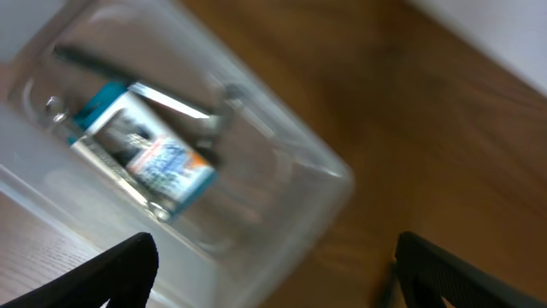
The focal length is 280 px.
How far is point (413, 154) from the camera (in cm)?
36.2
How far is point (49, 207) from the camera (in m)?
0.293
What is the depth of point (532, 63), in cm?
35.5
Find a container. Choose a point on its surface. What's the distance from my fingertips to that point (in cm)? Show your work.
Where the fingertips would meet: pixel (270, 254), depth: about 9.5 cm
Container: pixel (238, 240), depth: about 33.0 cm
Ahead = object depth - fingertip depth = 33.0 - 9.5 = 23.5 cm
Right of the fingertips: about -3.9 cm
Down from the fingertips: about 7.0 cm
Straight-line distance = sqrt(ahead^2 + right^2 + down^2) = sqrt(23.5^2 + (-3.9)^2 + 7.0^2) = 24.8 cm
